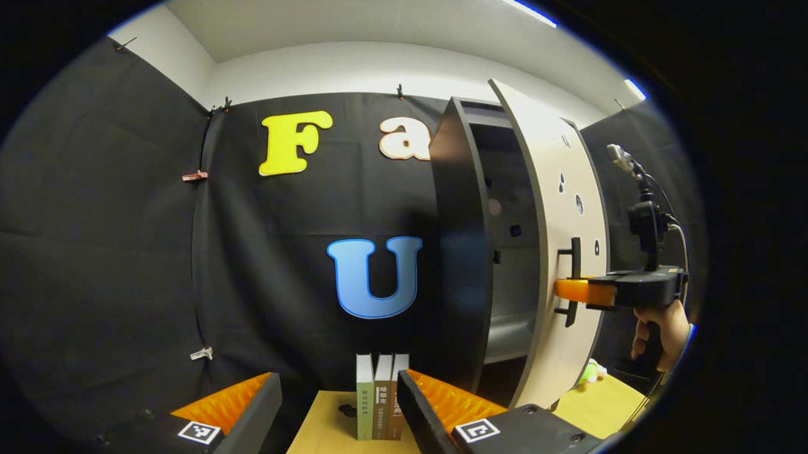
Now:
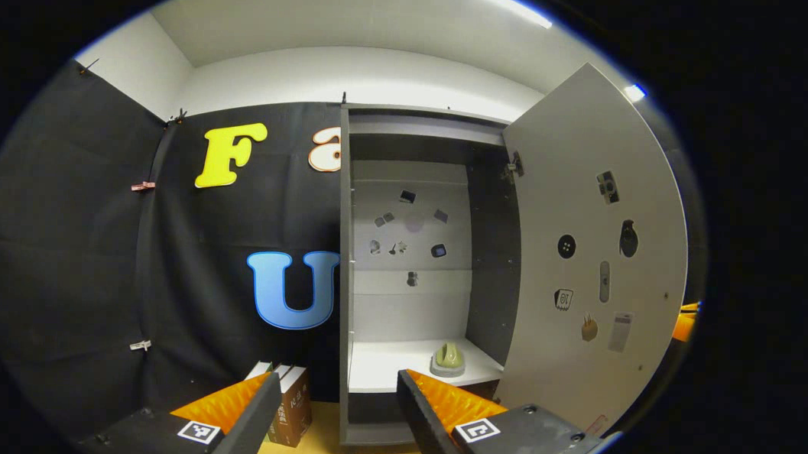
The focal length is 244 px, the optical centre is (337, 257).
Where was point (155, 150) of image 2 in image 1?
[203, 138]
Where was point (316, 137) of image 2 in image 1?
[382, 126]
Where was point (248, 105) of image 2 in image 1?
[302, 94]
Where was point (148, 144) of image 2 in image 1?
[195, 132]
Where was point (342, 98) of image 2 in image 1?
[397, 90]
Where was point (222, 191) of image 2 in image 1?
[290, 179]
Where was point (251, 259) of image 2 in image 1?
[332, 248]
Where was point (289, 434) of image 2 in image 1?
[399, 426]
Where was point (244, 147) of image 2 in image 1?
[310, 134]
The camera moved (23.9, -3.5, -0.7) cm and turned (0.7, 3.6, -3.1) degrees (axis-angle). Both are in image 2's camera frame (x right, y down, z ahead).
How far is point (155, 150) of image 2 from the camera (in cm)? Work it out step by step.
Same point in image 1: (203, 138)
Lens distortion: too large to triangulate
Depth ≈ 78.3 cm
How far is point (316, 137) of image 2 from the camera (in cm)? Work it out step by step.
Same point in image 1: (382, 126)
Lens distortion: too large to triangulate
Depth ≈ 85.1 cm
